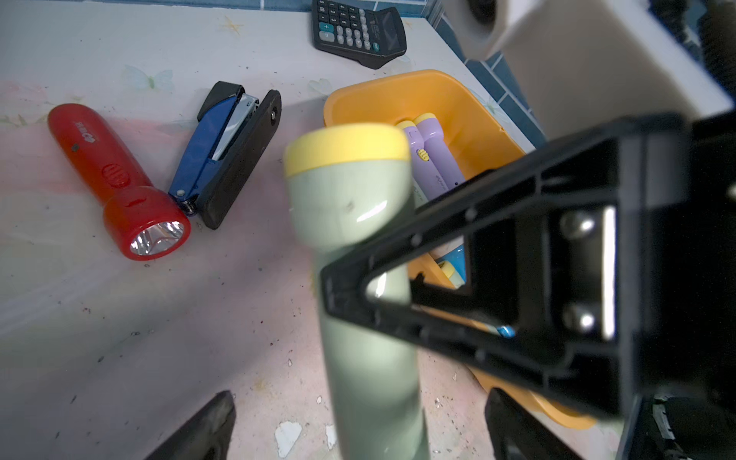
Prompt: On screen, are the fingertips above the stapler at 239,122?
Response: No.

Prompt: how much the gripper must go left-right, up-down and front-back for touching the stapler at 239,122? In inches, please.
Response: 5 inches to the left, 3 inches up, 8 inches forward.

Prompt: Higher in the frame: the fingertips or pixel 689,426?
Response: The fingertips.

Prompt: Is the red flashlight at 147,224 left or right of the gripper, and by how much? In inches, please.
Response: 6 inches to the left.

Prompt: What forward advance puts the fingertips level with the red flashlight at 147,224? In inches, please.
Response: 4 inches.

